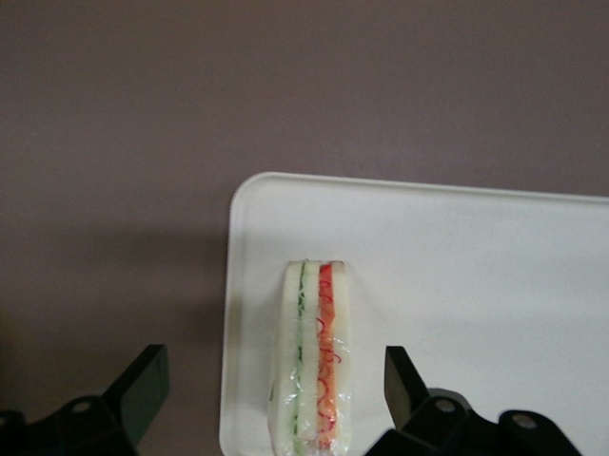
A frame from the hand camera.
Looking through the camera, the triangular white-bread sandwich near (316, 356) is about 23.2 centimeters away.
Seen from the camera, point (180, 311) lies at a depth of 32.4 centimeters.
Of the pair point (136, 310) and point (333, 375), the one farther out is point (136, 310).
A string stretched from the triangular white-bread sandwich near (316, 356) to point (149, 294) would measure 17.1 centimeters.
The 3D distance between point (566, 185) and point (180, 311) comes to 35.5 centimeters.
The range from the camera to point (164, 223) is 31.7 centimeters.
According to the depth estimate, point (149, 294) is 32.3 centimeters from the camera.
